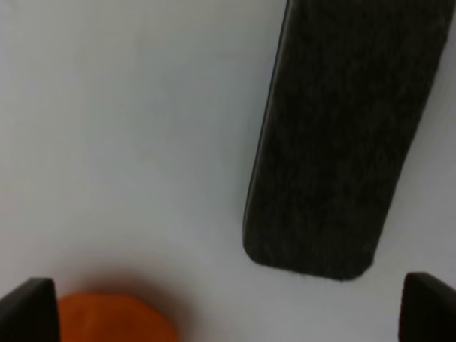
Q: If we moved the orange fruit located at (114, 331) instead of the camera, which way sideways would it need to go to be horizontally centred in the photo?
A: right
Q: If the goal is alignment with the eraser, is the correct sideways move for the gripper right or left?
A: right
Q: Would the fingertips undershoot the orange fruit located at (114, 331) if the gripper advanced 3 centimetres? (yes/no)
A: yes
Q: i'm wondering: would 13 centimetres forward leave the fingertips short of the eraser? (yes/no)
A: no
